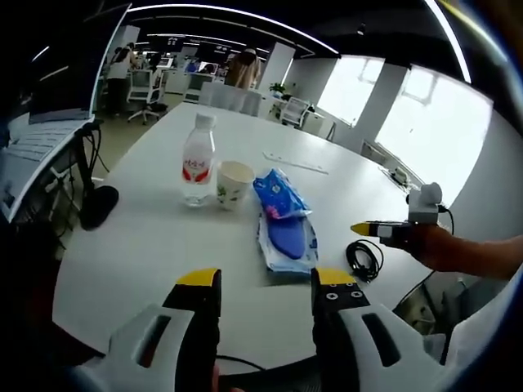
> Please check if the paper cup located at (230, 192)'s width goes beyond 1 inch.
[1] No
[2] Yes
[2]
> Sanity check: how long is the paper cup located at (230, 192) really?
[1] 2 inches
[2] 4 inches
[2]
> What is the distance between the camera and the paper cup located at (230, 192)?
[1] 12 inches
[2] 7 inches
[1]
